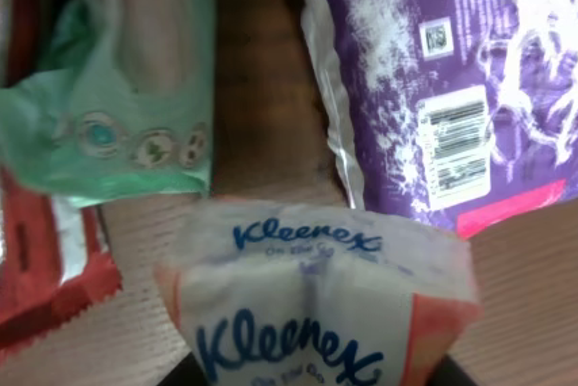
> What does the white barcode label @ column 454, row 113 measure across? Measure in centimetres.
1.9 cm.
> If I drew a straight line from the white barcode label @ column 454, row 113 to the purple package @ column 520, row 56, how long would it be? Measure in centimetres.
2.2 cm.
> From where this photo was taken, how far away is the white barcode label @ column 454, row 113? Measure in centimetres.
11.6 cm.
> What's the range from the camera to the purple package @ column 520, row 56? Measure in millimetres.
112 mm.
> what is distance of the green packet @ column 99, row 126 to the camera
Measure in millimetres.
112 mm.
